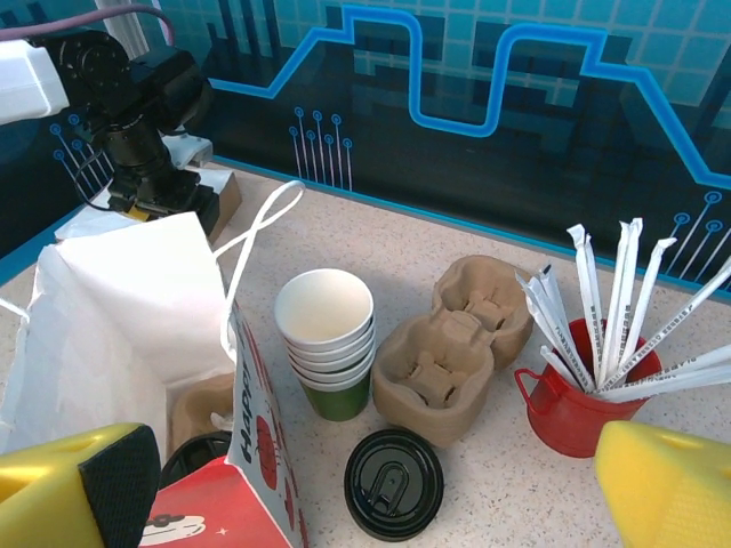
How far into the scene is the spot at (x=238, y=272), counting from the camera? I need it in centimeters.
24.2 cm
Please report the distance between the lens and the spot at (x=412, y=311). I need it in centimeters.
60.6 cm
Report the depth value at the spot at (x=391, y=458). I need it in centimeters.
42.0 cm
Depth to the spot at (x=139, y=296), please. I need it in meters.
0.381 m
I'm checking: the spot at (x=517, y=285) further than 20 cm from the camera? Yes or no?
yes
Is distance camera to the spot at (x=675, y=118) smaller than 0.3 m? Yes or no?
no
